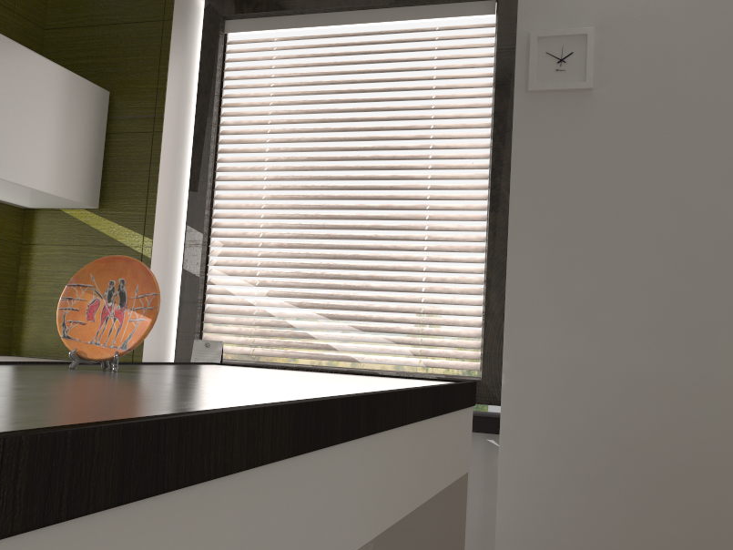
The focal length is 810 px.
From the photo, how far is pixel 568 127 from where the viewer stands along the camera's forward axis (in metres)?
2.32

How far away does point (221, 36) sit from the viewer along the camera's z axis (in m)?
3.02

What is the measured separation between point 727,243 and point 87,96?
2.11m

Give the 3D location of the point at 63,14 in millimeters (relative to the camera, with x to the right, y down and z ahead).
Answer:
(-1153, -992, 3041)

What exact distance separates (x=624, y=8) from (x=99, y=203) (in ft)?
6.14

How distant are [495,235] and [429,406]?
1.34 metres

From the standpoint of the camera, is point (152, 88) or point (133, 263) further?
point (152, 88)

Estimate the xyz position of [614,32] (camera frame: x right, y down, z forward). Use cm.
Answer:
(71, -70, 231)

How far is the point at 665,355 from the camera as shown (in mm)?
2181

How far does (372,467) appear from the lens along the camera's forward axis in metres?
1.08

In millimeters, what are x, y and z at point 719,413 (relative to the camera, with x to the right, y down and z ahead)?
(923, 363, 2128)

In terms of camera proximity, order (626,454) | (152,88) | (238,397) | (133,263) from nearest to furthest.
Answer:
1. (238,397)
2. (133,263)
3. (626,454)
4. (152,88)

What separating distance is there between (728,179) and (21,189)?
6.97ft

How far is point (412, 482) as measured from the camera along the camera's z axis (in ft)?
4.22

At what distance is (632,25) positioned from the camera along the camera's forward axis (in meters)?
2.30

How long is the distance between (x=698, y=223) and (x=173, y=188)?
178 centimetres

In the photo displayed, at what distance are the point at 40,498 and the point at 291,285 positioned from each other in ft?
7.90

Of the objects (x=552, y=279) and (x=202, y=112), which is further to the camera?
(x=202, y=112)

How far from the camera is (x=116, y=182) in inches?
114

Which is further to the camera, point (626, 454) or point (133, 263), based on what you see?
point (626, 454)

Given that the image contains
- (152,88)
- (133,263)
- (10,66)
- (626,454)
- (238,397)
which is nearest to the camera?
(238,397)

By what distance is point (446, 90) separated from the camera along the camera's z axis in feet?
46.9

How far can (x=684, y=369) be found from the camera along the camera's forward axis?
7.10ft
